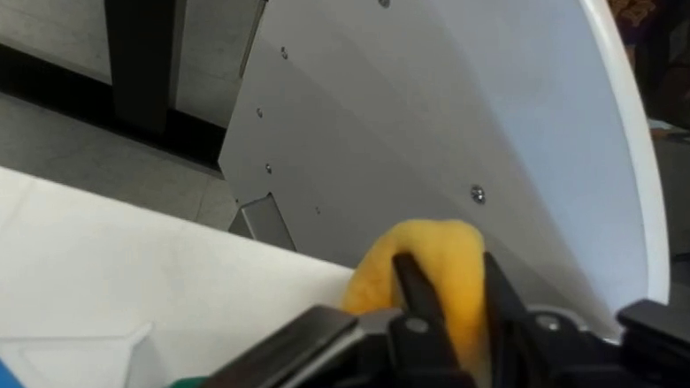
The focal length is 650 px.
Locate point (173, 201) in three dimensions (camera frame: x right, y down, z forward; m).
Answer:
(-0.272, 0.013, 1.030)

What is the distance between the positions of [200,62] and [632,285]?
0.997 m

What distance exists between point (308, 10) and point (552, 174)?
196 millimetres

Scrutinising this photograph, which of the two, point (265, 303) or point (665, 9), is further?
point (665, 9)

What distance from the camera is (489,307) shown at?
14.0 centimetres

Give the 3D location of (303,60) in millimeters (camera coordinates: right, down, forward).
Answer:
(-26, -84, 415)

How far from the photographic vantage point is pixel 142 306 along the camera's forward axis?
0.199 m

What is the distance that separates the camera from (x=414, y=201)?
13.83 inches

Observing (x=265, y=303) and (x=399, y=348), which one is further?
(x=265, y=303)

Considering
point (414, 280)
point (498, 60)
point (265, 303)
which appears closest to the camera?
point (414, 280)

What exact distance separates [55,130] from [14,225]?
88.5 cm

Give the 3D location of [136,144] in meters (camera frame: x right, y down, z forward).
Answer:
(-0.331, -0.078, 1.034)

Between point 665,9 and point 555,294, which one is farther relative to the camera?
point 665,9

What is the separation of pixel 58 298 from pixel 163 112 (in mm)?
763

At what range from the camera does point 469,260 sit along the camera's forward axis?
160 millimetres

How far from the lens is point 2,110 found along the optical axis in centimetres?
98.8

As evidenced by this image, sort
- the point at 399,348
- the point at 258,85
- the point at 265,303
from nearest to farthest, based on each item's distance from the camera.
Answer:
the point at 399,348 < the point at 265,303 < the point at 258,85

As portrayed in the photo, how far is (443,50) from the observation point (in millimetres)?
284

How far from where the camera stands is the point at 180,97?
109.6 cm

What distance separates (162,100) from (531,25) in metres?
0.719

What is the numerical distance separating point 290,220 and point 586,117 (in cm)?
35.2

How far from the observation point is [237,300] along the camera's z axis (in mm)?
209

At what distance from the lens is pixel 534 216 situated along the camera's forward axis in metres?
0.267
